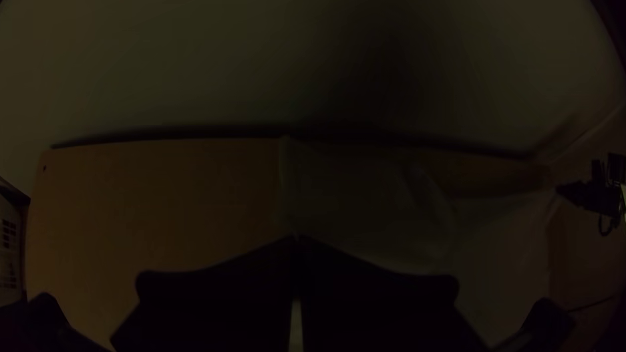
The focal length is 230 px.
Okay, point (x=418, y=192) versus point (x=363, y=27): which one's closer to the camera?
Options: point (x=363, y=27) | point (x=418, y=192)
point (x=363, y=27)
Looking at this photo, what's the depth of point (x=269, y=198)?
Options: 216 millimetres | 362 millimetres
216 millimetres
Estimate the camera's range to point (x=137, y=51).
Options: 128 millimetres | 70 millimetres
128 millimetres
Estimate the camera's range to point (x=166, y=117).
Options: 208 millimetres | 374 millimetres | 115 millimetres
208 millimetres
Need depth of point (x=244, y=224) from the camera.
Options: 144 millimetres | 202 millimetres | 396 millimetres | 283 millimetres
202 millimetres
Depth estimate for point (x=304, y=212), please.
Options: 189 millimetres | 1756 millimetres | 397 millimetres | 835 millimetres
189 millimetres
